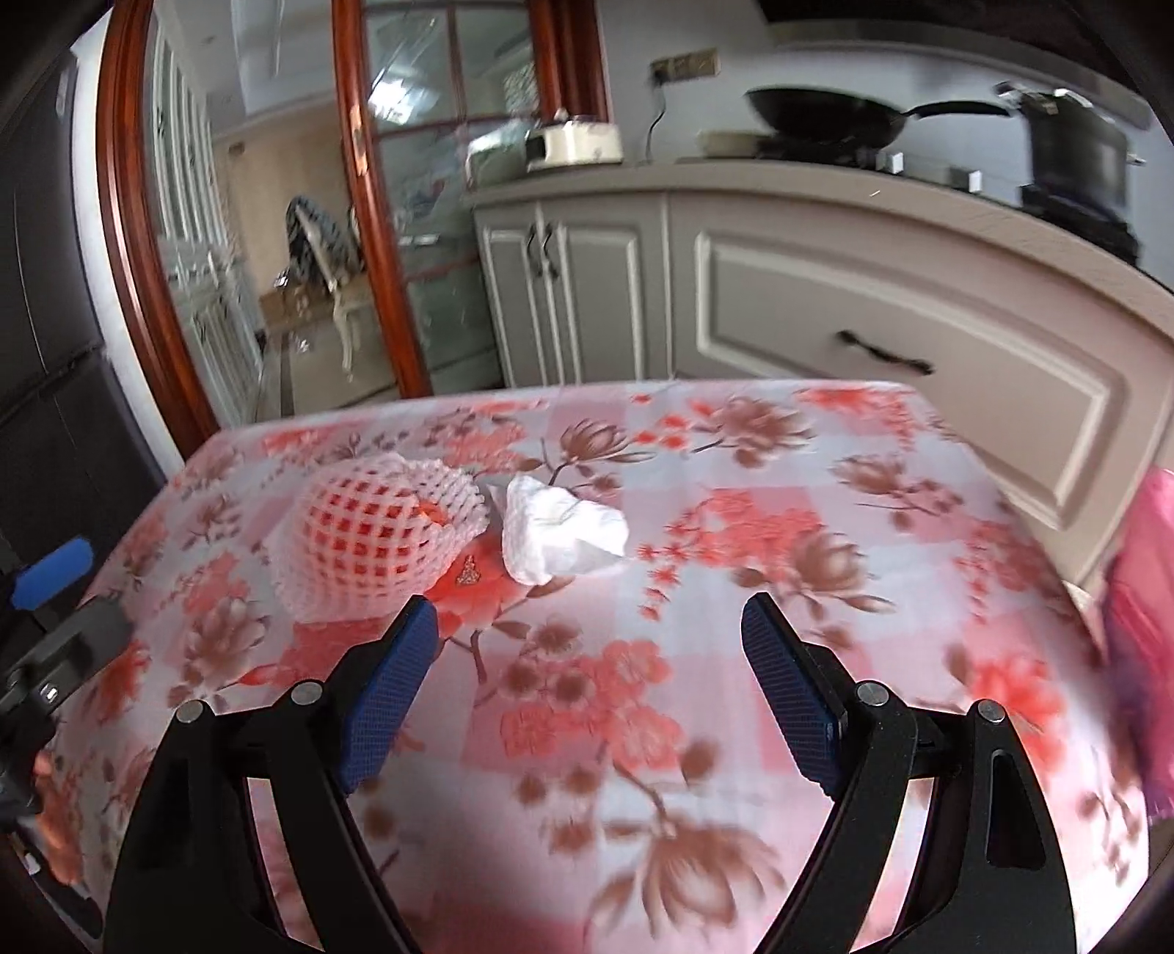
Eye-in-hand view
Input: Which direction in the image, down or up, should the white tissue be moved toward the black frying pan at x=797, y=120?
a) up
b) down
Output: a
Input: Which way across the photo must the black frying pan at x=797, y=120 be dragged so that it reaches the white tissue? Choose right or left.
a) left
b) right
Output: a
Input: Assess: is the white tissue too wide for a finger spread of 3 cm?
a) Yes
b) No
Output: a
